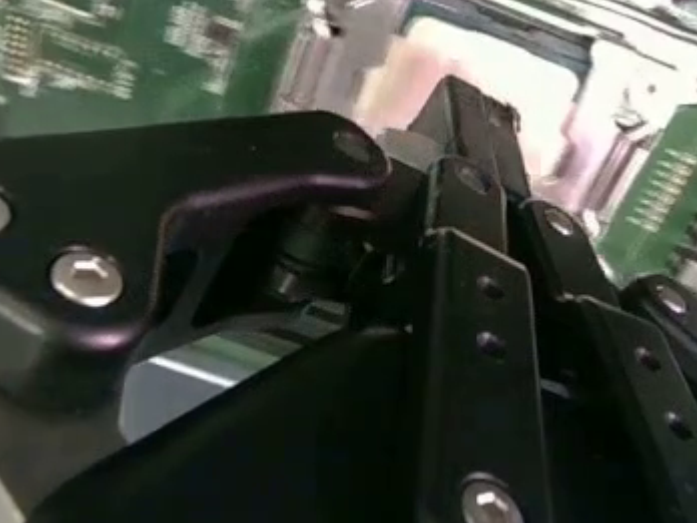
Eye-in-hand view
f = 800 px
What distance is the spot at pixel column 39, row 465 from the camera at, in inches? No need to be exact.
It's roughly 3in from the lens.
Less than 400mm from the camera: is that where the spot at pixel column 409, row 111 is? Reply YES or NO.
YES.
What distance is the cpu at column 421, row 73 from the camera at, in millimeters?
Depth: 170mm.
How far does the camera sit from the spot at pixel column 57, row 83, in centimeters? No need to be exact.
19cm from the camera.
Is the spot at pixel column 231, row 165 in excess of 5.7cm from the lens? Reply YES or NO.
YES.
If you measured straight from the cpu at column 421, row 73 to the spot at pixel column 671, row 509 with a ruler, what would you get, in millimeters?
Just about 117mm.
